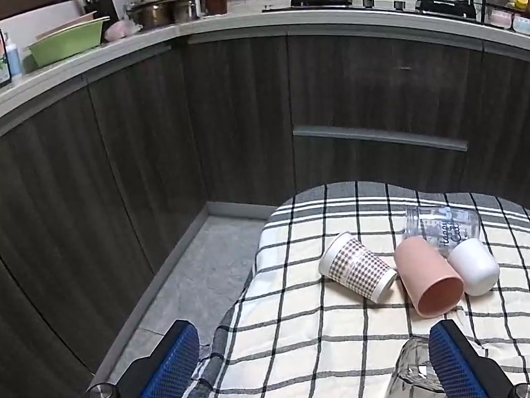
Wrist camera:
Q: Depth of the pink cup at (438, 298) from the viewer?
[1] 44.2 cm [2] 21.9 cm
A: [1]
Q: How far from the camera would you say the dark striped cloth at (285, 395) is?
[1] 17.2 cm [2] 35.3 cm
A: [2]
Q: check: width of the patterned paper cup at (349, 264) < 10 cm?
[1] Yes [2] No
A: [1]
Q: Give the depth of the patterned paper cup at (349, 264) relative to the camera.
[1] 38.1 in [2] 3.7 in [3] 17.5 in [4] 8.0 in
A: [3]
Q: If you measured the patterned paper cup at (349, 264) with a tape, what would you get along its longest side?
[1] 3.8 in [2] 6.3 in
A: [1]
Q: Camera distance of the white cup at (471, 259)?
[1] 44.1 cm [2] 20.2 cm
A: [1]
